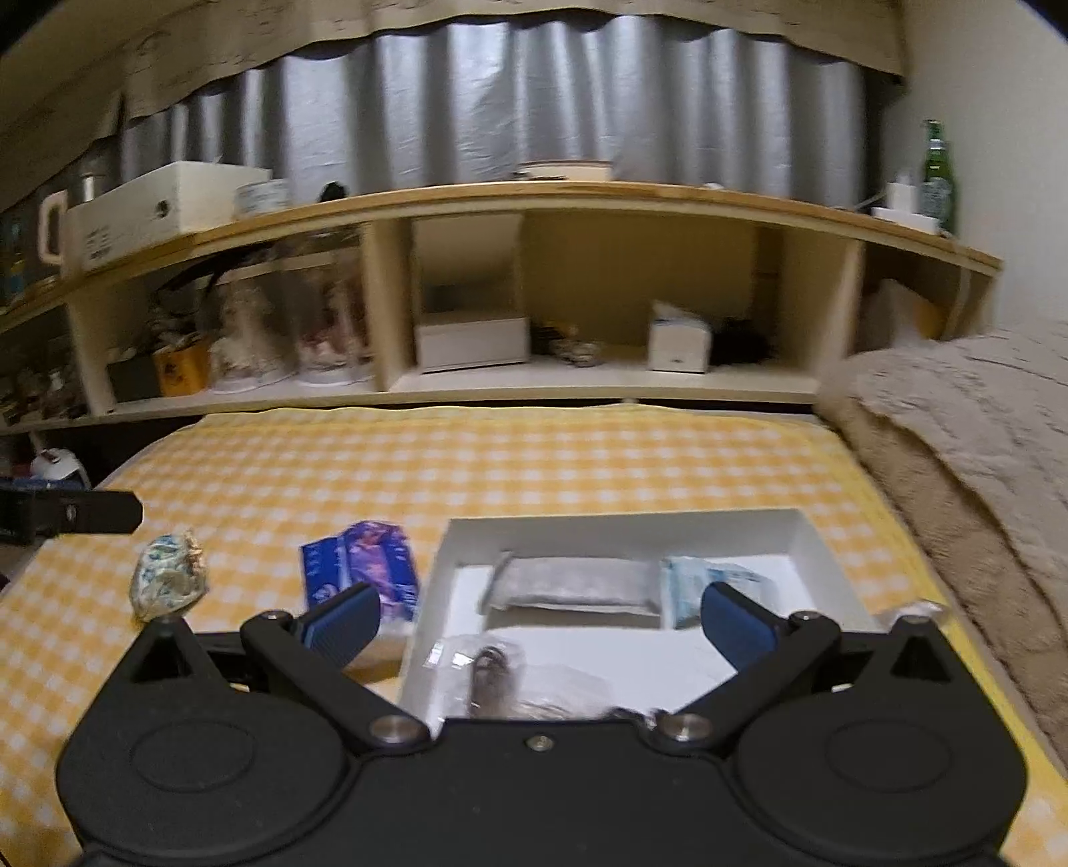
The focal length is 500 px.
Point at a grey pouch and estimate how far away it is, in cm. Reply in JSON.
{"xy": [599, 585], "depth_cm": 37.9}
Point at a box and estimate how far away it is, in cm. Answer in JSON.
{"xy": [651, 666], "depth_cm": 33.1}
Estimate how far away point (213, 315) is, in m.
0.73
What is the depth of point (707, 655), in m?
0.34
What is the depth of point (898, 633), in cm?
7.2
